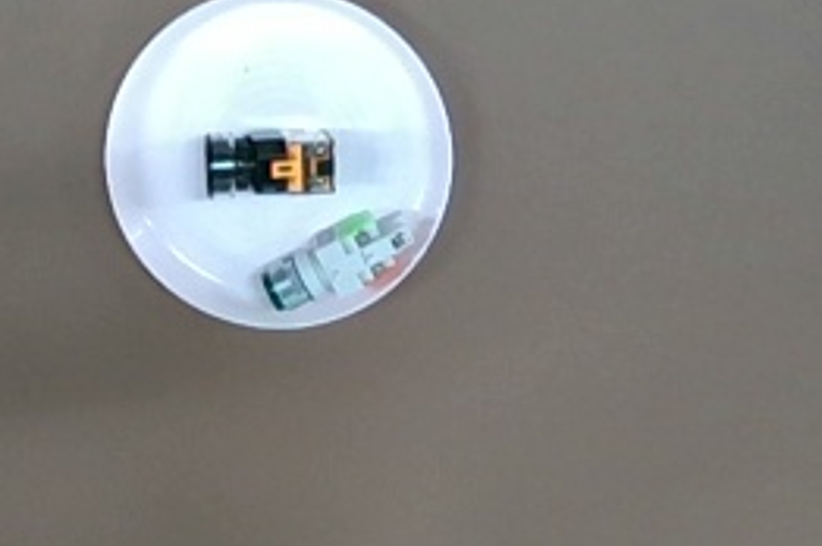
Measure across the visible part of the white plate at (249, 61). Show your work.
True size ≈ 18.4 cm
Edge pixels: (105, 158), (450, 158)
Apparent size = 450 - 105 = 345 px
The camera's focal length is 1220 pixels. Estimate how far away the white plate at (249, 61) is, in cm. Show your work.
Distance = focal length · true size / apparent size = 1220 · 18.4 / 345 = 65.1 cm
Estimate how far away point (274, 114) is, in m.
0.656
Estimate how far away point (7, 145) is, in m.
0.666
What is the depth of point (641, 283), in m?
0.673
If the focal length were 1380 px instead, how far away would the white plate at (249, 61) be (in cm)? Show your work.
Distance = focal length · true size / apparent size = 1380 · 18.4 / 345 = 73.6 cm
